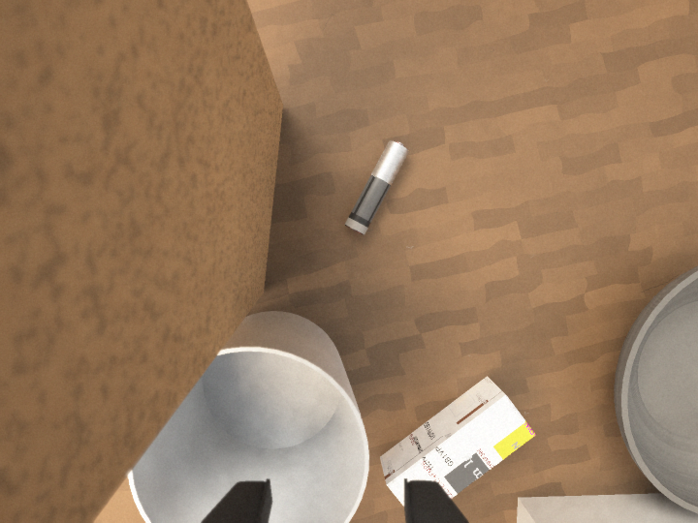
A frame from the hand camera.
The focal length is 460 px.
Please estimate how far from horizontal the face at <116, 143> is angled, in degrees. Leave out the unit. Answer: 90
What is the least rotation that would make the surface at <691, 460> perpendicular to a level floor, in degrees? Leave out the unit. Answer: 54
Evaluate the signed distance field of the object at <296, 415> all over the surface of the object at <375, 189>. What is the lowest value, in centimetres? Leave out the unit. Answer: 5
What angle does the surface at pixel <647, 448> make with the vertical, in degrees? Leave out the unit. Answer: 47
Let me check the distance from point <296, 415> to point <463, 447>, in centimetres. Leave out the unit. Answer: 8
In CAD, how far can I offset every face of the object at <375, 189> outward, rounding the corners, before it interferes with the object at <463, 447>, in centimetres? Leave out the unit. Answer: 9
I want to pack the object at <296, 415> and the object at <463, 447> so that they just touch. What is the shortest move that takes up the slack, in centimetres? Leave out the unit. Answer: 3
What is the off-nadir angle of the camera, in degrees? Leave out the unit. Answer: 7
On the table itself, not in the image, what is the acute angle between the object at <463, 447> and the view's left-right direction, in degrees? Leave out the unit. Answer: 37
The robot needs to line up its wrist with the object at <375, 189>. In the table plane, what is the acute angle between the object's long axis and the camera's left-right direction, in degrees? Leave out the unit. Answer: 62
